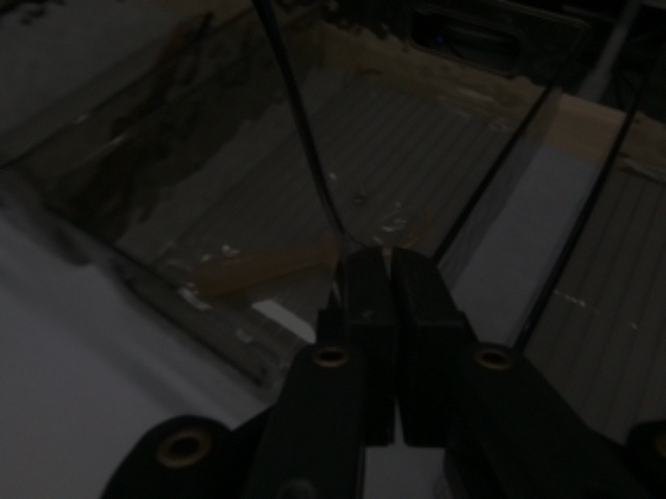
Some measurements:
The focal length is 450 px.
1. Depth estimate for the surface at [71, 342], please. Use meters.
0.232m
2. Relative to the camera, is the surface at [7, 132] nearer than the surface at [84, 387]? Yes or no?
no
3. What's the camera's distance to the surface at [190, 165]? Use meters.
0.252m
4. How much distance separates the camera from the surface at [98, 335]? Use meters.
0.234m
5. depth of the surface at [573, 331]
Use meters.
0.221m
